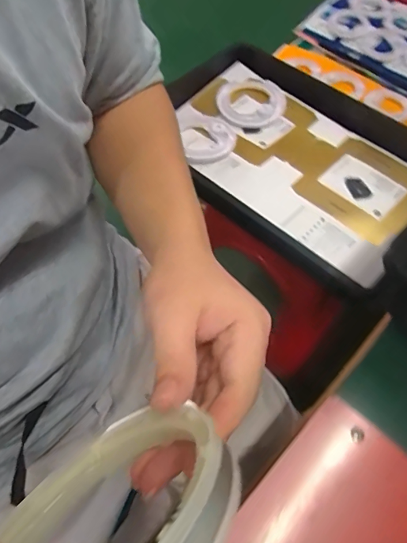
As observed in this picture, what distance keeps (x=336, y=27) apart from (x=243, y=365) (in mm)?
1460

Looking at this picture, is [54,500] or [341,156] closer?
[54,500]

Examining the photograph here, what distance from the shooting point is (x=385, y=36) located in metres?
1.341

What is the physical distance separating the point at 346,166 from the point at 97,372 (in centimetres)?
59.1

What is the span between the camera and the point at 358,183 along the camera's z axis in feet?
2.504

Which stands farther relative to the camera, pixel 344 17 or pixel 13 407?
pixel 344 17

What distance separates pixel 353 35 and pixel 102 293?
4.358 ft

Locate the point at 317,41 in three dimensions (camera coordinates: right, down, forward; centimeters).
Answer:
(37.1, -74.4, 139.6)

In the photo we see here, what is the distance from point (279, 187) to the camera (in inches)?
30.18

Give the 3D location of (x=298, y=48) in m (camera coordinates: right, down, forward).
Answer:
(0.303, -0.709, 1.368)

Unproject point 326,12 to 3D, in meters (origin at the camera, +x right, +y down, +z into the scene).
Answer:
(0.396, -0.834, 1.386)

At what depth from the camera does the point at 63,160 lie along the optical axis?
0.284 m

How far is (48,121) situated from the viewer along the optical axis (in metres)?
0.257

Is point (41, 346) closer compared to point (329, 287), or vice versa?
point (41, 346)

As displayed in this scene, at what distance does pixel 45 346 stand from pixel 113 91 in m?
0.224

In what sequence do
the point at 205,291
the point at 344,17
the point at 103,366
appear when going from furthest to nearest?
1. the point at 344,17
2. the point at 103,366
3. the point at 205,291

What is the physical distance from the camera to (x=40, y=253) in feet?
1.205

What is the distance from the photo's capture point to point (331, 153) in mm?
802

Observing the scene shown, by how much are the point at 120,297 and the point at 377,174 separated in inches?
20.77

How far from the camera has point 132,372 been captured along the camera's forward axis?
1.590 feet

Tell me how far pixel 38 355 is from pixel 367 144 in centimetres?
72.1

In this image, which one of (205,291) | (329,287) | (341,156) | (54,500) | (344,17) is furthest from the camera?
(344,17)

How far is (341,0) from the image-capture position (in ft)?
4.677
